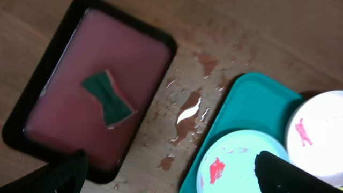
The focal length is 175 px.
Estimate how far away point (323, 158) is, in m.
0.347
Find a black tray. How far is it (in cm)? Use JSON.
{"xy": [171, 44], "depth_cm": 30.9}
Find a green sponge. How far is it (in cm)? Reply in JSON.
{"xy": [107, 96], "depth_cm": 28.8}
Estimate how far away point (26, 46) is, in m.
0.306
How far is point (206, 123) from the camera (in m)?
0.335
